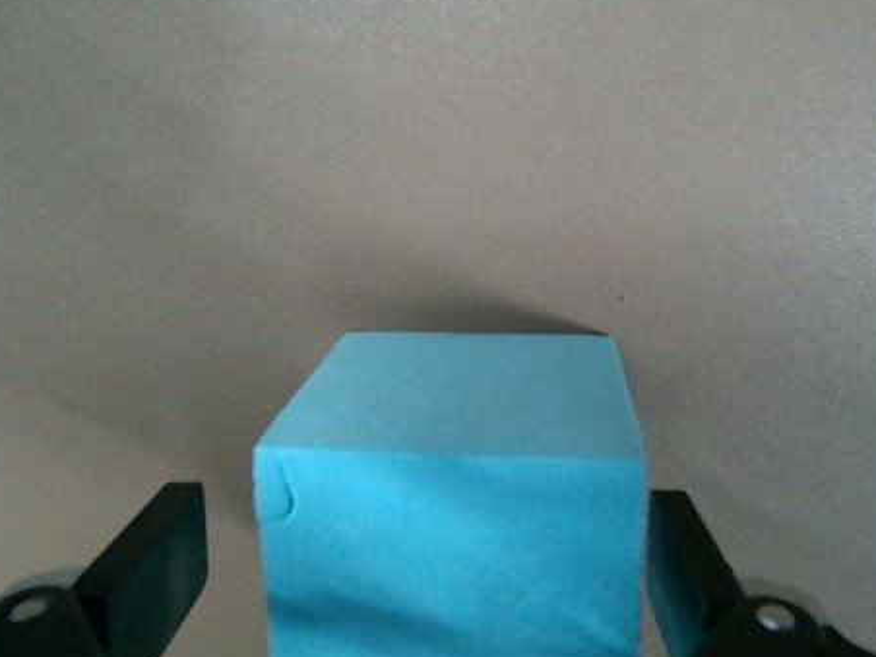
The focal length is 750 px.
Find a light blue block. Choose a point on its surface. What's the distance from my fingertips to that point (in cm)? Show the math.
Where the fingertips would meet: at (428, 527), depth ~ 16.4 cm
Light blue block: at (450, 481), depth ~ 11.5 cm
Forward = object depth - fingertip depth = 11.5 - 16.4 = -4.9 cm
Right of the fingertips ~ 0.7 cm
Down from the fingertips ~ -2.6 cm
Distance = sqrt(forward**2 + right**2 + down**2) = sqrt((-4.9)**2 + 0.7**2 + (-2.6)**2) = 5.6 cm
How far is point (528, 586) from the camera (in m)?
0.117
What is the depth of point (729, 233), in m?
0.164
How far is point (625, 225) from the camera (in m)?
0.166
